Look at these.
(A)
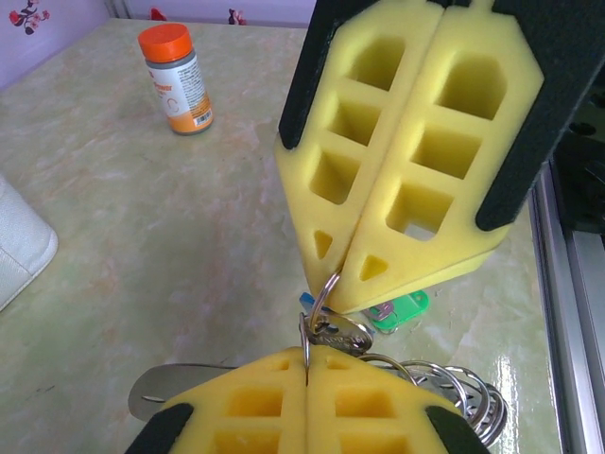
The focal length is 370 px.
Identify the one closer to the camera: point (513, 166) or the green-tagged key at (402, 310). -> That's point (513, 166).
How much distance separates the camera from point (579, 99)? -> 2.3 inches.
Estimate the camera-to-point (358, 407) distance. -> 2.8 inches from the camera.
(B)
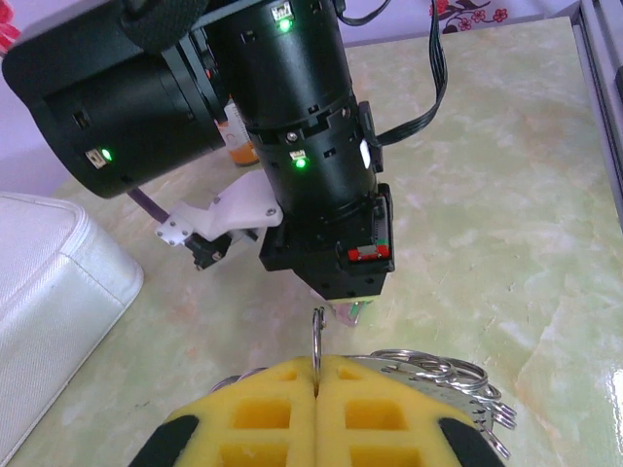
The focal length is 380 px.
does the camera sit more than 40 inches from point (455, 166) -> No
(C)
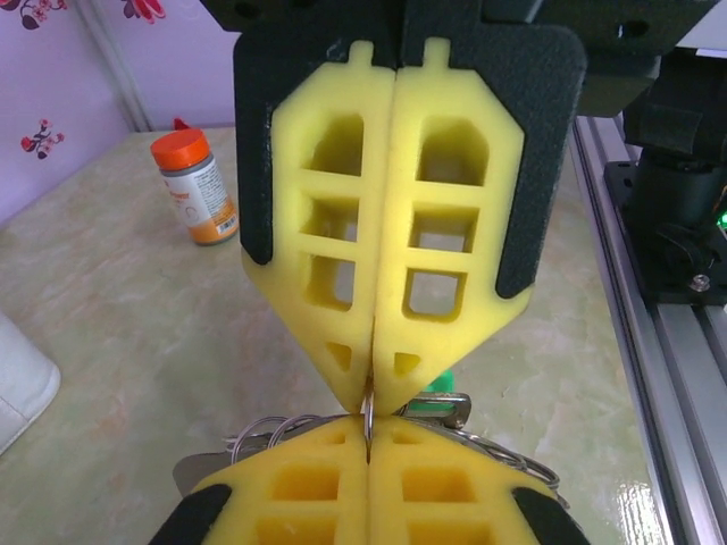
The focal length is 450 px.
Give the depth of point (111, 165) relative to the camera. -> Roughly 27.0 inches from the viewpoint.
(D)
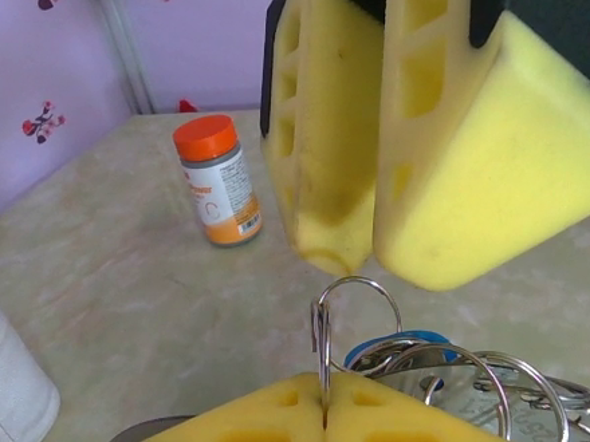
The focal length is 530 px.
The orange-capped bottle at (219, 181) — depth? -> That's 17.5 inches.
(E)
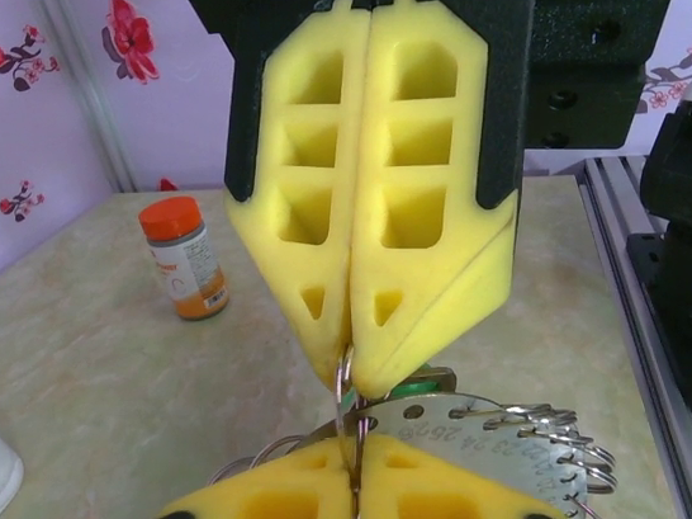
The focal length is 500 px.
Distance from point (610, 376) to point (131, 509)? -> Looks like 13.2 inches.
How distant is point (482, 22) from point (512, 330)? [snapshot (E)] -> Best guess: 13.9 inches.
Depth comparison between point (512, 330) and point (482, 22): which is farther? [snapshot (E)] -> Point (512, 330) is the farther one.
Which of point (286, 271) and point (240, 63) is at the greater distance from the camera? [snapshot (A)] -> Farther: point (240, 63)
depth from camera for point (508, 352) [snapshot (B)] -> Somewhere near 9.8 inches.
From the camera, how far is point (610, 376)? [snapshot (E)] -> It's 13.6 inches away.
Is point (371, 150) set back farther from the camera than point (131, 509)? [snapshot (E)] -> No
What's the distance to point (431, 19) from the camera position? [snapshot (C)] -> Maybe 2.4 inches.
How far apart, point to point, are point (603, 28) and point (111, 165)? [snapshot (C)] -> Approximately 29.6 inches.
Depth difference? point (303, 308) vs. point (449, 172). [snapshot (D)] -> It's 12.9 inches deeper.
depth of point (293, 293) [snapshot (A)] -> I'd say 11.7 inches.
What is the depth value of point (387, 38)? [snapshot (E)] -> The camera is 3.3 inches from point (387, 38).
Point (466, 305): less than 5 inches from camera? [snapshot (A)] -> No
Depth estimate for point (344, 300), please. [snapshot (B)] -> Approximately 9.9 inches.
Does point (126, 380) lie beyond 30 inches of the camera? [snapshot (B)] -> No
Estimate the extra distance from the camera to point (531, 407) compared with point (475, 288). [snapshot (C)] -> That's about 8.1 inches.
